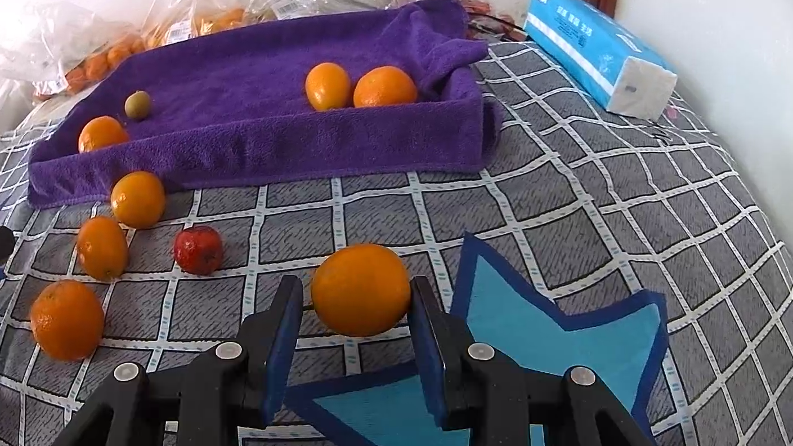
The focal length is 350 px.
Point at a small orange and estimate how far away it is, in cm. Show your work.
Position in the image: (361, 290)
Edge pixels: (311, 295), (409, 286)
Apparent span = sqrt((409 - 311)^2 + (295 - 286)^2) = 98 px
Real span ≈ 3.0 cm
Depth = focal length * real span / apparent span = 350 * 3.0 / 98 = 10.7 cm
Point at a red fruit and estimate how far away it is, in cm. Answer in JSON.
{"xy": [197, 249], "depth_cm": 14.5}
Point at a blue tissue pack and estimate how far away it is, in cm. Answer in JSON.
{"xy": [596, 57], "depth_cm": 21.7}
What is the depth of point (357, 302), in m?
0.10
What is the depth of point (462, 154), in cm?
18.2
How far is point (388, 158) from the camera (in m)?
0.19
